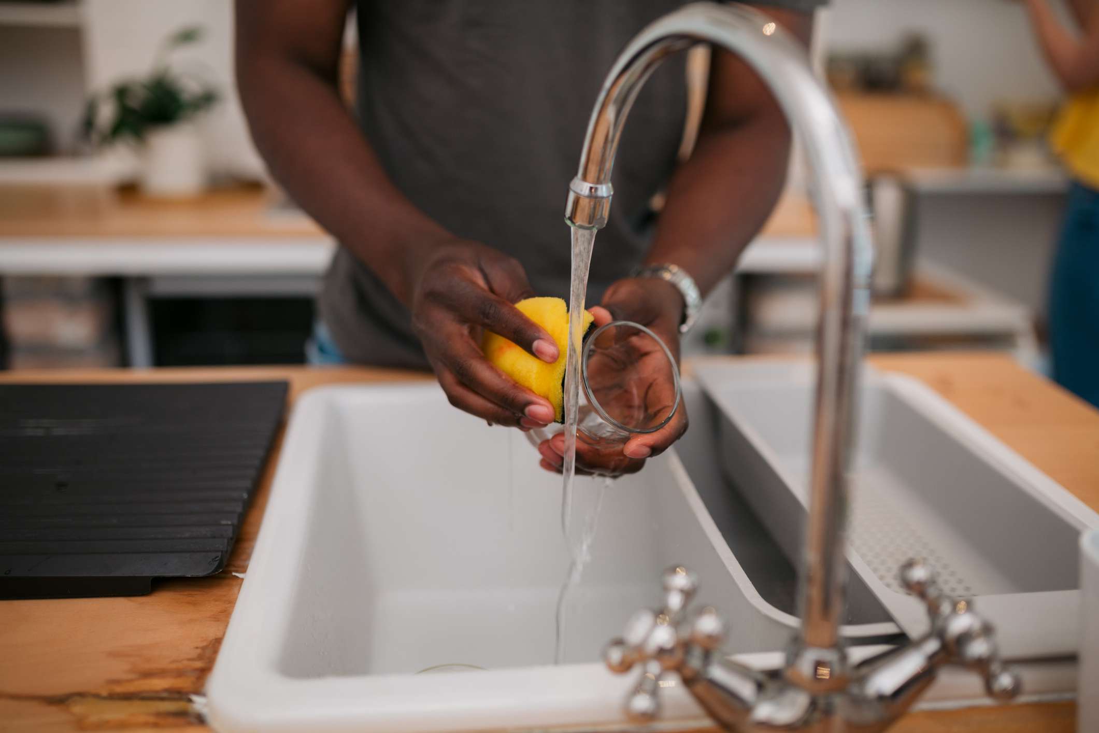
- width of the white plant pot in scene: 12.5 cm
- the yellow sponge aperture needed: 6.4 cm
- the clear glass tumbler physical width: 7.6 cm
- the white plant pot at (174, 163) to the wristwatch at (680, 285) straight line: 155.7 cm
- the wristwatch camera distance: 112.2 cm
